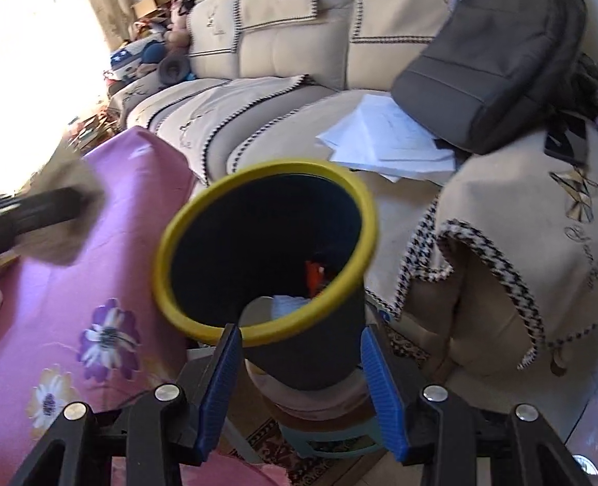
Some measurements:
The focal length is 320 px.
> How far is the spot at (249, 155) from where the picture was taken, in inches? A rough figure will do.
34 in.
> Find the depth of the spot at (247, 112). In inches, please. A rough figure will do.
41 in.
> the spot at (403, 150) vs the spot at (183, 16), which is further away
The spot at (183, 16).
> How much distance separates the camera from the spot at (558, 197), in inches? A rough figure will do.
12 in.
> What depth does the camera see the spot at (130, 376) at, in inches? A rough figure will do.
8 in.
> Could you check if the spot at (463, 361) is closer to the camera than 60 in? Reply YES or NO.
YES.
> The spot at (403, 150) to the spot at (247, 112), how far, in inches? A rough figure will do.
27 in.
